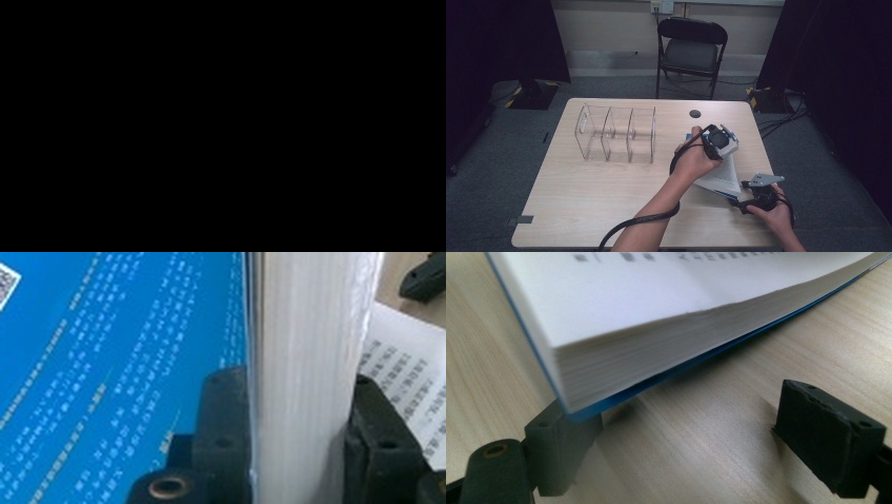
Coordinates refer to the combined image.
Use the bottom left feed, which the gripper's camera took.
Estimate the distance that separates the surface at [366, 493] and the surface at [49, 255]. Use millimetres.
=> about 239 mm
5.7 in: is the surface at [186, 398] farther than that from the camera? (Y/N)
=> Y
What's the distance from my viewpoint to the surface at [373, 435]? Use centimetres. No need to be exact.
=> about 8 cm
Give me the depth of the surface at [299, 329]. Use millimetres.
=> about 77 mm
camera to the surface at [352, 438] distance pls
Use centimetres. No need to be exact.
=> about 9 cm
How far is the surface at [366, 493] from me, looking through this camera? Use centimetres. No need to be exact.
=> about 8 cm
